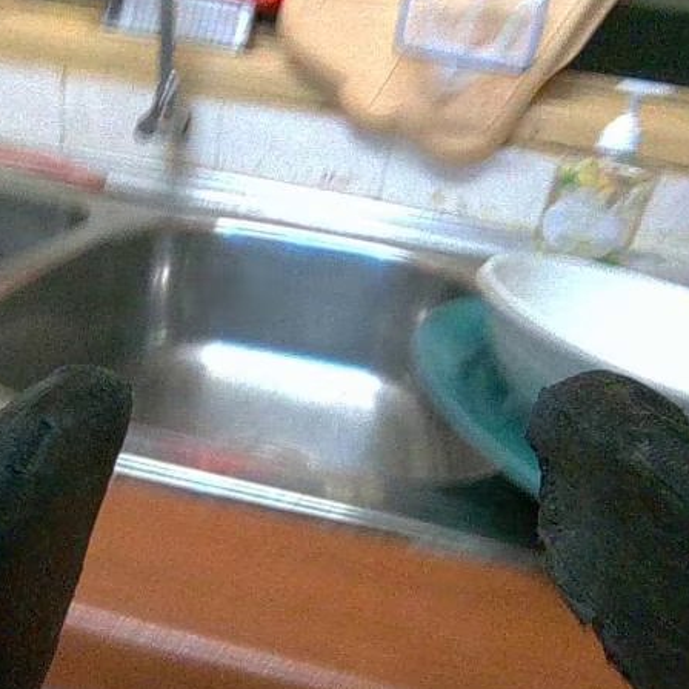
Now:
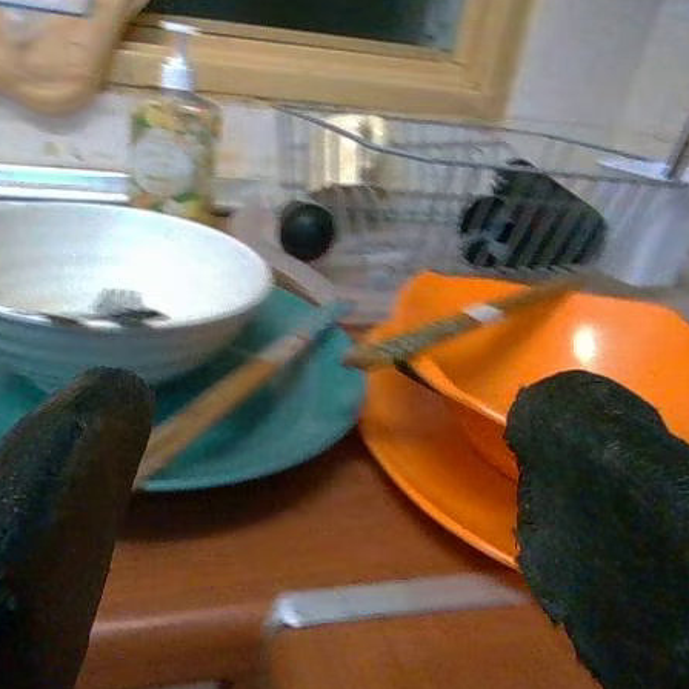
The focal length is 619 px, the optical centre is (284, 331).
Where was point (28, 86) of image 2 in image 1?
[438, 135]
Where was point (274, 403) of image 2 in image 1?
out of view
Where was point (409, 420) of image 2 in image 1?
out of view
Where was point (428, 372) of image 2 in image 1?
out of view
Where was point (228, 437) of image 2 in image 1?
out of view
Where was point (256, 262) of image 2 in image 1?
out of view
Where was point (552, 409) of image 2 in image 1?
on the gripper
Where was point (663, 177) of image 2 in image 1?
out of view
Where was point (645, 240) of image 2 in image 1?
out of view
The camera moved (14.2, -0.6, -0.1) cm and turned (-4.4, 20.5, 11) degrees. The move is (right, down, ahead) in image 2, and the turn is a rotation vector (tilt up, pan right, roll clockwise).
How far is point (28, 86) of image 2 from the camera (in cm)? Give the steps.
Match in image 1: (438, 135)
Lens distortion: small
Without the rotation = (438, 135) rotated by (4.4, -20.5, -11) degrees = (170, 79)
Disparity in x = 170 − 28 = 142 px
Pixels from centre = 170 − 284 = -114 px
Depth = (focal length × move right − pixels from centre × move ahead) ÷ disparity = (619 × 14.2 − (-114) × (-0.1)) ÷ 142 = (8789.8 − 11.4) ÷ 142 = 8778.4 ÷ 142 = 61.8 cm
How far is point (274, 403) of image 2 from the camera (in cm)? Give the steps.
Match in image 1: out of view, so can't triangulate
Depth by eye ≈ 30.4 cm
